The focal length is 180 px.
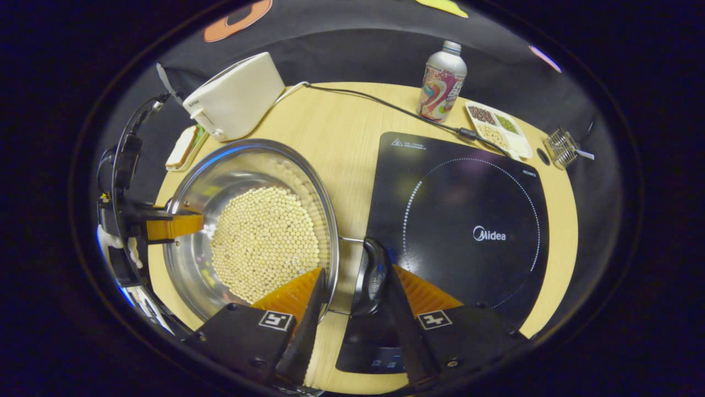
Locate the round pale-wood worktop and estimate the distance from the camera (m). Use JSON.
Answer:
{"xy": [342, 127], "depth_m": 0.275}

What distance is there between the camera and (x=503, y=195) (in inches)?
7.51

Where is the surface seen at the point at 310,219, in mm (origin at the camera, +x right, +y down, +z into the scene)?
(-52, 23, 207)

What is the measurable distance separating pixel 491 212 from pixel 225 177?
0.365 meters

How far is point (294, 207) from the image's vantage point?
0.212m

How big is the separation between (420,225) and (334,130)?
0.710 feet

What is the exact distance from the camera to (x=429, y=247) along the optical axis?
18.2 centimetres

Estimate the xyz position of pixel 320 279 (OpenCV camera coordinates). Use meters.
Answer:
(-0.026, 0.069, 0.125)

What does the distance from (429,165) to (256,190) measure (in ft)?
0.785

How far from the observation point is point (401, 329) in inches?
2.66

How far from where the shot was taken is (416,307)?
0.078m

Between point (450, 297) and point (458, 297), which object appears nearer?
point (450, 297)

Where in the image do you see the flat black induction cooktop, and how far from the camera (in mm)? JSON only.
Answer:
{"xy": [468, 220], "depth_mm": 187}

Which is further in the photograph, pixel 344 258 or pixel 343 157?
pixel 343 157

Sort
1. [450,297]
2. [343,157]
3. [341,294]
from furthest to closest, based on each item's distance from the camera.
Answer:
[343,157] → [341,294] → [450,297]

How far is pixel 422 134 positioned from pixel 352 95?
0.175m

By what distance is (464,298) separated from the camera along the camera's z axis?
15.4 cm

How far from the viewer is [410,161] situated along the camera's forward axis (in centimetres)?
21.9

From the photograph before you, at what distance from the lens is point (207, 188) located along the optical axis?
178mm
